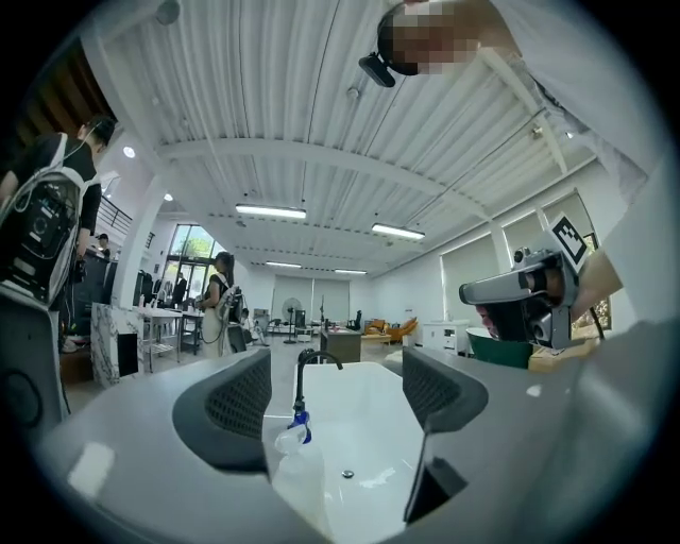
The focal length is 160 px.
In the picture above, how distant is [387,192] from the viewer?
8.109ft

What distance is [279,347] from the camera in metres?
4.024

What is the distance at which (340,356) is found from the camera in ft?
6.517

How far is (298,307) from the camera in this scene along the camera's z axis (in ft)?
17.508

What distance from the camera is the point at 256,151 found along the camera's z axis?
4.864 ft

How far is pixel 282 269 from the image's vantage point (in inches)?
229.52

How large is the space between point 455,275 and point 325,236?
11.619ft

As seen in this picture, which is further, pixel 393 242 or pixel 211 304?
pixel 393 242

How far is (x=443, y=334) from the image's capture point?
3.047m

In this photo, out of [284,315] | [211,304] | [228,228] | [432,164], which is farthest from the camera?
[284,315]

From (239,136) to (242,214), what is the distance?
1863mm

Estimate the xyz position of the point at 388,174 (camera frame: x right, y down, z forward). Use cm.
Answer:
(62.4, -127.3, 189.1)

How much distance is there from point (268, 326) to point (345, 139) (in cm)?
622.5

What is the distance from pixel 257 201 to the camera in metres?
2.648

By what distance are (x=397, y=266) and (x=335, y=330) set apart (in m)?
4.195

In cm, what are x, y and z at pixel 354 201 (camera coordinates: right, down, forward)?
(23.7, -125.3, 274.3)

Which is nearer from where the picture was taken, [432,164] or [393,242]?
[432,164]
